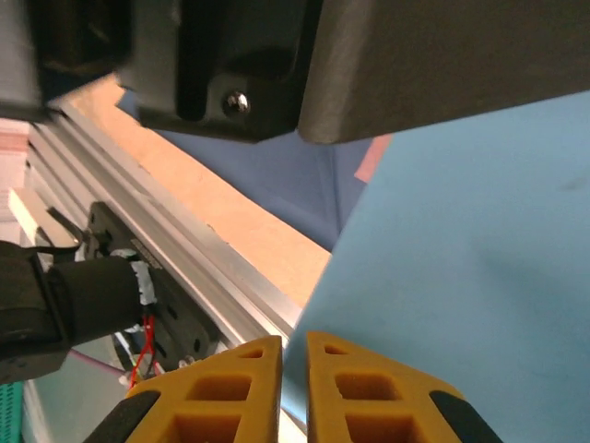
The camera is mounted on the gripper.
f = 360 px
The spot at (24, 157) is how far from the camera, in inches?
19.4 in
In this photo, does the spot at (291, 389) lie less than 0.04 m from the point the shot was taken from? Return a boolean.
false
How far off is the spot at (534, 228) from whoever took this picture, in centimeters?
7.3 cm
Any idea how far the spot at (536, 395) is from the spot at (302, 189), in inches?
5.3 in
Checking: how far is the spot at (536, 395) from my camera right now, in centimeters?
7.8 cm
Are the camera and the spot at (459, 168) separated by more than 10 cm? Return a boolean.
false
